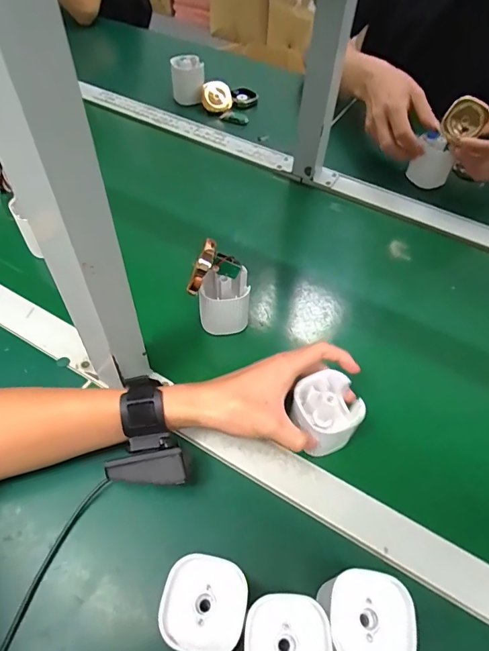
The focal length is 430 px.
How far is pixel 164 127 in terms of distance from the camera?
776 millimetres

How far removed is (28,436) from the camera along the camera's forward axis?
1.115 ft

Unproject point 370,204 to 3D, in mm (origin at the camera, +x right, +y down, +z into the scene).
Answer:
(193, -186, 654)

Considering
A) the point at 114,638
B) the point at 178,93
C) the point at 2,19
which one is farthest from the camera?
the point at 178,93

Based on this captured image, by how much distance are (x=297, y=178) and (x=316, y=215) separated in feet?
0.322

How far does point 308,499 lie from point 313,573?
58mm

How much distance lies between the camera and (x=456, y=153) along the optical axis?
598 mm

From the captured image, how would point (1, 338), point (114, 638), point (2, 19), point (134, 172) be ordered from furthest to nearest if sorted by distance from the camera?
1. point (134, 172)
2. point (1, 338)
3. point (114, 638)
4. point (2, 19)

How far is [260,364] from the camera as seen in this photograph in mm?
372

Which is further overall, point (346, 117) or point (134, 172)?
point (346, 117)

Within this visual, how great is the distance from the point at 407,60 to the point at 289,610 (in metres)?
0.846

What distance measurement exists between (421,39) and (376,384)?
0.597 metres

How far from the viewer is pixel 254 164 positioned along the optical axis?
0.711m

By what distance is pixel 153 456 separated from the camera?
35.2cm

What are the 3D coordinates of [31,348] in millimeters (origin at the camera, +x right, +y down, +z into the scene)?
(-229, 25, 459)

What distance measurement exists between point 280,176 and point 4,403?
20.80 inches

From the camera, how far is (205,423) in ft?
1.156

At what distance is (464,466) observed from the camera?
607 millimetres

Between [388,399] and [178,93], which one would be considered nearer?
[388,399]

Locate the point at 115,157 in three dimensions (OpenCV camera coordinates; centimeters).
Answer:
(-21.2, -27.6, 70.0)

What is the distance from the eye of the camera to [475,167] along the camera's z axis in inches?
23.75

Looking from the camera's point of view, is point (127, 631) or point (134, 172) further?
point (134, 172)

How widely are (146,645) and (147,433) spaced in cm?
15.7
